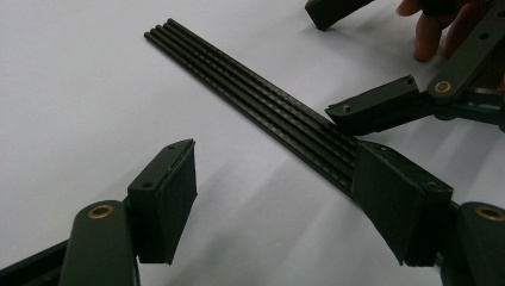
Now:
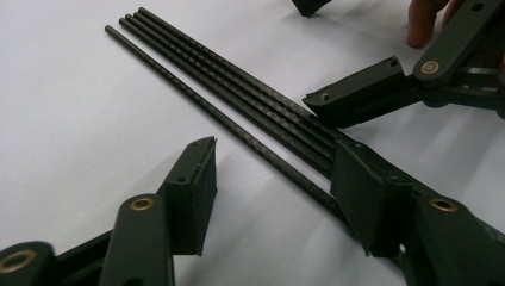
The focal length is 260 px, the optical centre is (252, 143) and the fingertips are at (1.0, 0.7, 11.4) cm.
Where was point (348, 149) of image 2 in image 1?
[374, 153]
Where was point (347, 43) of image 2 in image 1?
[360, 57]
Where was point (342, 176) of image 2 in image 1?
[367, 181]
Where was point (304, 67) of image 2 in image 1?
[322, 78]
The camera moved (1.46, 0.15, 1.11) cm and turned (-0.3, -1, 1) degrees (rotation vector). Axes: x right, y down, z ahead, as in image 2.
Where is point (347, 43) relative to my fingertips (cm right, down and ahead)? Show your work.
Match in image 1: (360, 57)
Lens distortion: small
With the camera's turn undone = (360, 57) rotated by (0.3, 1, -1) degrees = (364, 53)
Shift in x = 364 - 347 = 17 px
Pixels from centre = 364 - 252 = 112 px
Depth = (focal length * move right - pixels from centre * move ahead) / shift = (260 * 1.46 - 112 * 1.11) / 17 = (379.6 - 124.32) / 17 = 255.28 / 17 = 15.0 cm
Right of the camera = (x - centre x) * depth / focal length = (347 - 252) * 15.0 / 260 = 5.5 cm
Down from the camera = (y - centre y) * depth / focal length = (43 - 143) * 15.0 / 260 = -5.8 cm
Offset = (right, down, depth) - fingertips = (5.5, -5.8, 15.0) - (1.0, 0.7, 11.4) = (4.5, -6.5, 3.6) cm
Between the fingers? no
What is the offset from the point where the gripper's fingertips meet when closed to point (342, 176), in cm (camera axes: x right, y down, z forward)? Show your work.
Match in image 1: (367, 181)
Lens distortion: small
With the camera's turn undone = (367, 181) rotated by (0.3, 1, -1) degrees = (373, 178)
Shift in x = 373 - 342 = 31 px
Pixels from centre = 373 - 252 = 121 px
Depth = (focal length * move right - pixels from centre * move ahead) / shift = (260 * 1.46 - 121 * 1.11) / 31 = (379.6 - 134.31) / 31 = 245.29 / 31 = 7.9 cm
Right of the camera = (x - centre x) * depth / focal length = (342 - 252) * 7.9 / 260 = 2.7 cm
Down from the camera = (y - centre y) * depth / focal length = (176 - 143) * 7.9 / 260 = 1.0 cm
Offset = (right, down, depth) - fingertips = (2.7, 1.0, 7.9) - (1.0, 0.7, 11.4) = (1.7, 0.3, -3.5) cm
Between the fingers? maybe
